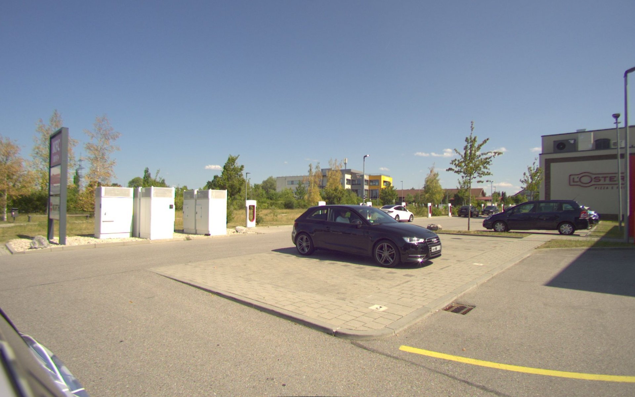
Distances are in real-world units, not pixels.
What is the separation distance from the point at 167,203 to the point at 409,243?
1145 centimetres

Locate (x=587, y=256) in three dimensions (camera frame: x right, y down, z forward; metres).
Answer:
(7.56, 1.59, 9.08)

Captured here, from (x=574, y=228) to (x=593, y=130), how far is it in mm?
29428

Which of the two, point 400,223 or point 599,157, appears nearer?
point 400,223

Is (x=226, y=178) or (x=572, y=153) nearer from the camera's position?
(x=226, y=178)

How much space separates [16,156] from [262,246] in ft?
82.1

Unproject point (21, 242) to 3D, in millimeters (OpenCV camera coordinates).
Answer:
(-11753, 1762, 13347)

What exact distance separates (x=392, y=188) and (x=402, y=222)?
55957 mm

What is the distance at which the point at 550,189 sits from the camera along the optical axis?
35.5 m

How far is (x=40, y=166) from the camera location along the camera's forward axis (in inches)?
1122

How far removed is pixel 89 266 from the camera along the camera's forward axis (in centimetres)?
776

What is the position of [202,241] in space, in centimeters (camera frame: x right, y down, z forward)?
(-489, 192, 1472)

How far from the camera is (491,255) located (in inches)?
348

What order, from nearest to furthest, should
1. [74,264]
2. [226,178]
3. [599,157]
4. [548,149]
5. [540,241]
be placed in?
[74,264] → [540,241] → [226,178] → [599,157] → [548,149]

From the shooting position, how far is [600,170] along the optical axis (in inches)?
1294

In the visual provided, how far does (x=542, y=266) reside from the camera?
7.63 meters

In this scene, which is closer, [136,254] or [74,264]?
[74,264]

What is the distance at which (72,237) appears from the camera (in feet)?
50.7

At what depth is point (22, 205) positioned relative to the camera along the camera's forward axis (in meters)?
30.7

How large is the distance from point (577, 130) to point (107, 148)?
5018 centimetres

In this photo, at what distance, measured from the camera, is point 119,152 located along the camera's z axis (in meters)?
30.9

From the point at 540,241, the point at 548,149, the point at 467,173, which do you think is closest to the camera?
the point at 540,241

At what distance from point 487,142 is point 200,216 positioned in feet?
49.0
